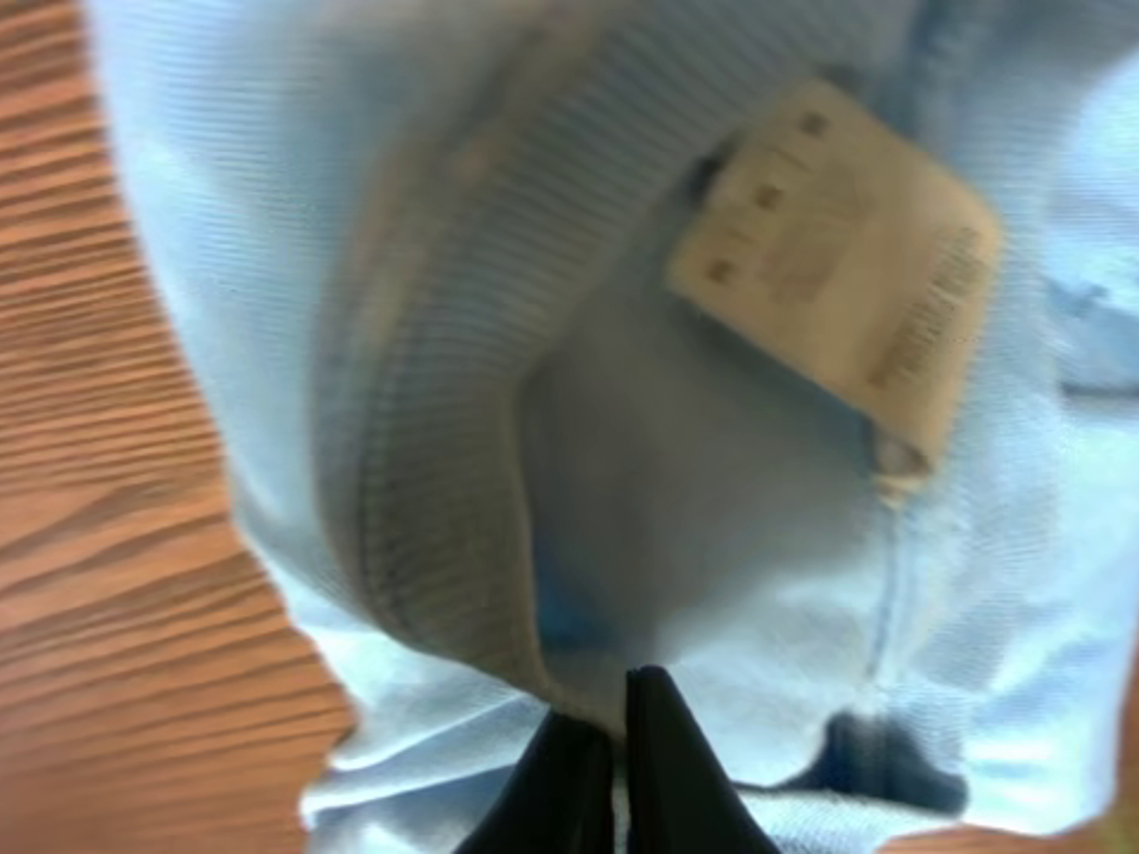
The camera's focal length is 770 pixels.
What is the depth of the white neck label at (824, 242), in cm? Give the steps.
Physical size ≈ 5.4 cm
Edge pixels: (734, 152), (965, 381)
Size in the image = √((965 - 734)² + (381 - 152)²) = 325 px
Distance from the camera = focal length · physical size / size in the image = 770 · 5.4 / 325 = 12.8 cm
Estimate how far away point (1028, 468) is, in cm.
13.4
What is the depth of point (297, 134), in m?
0.128
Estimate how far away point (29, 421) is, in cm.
16.6
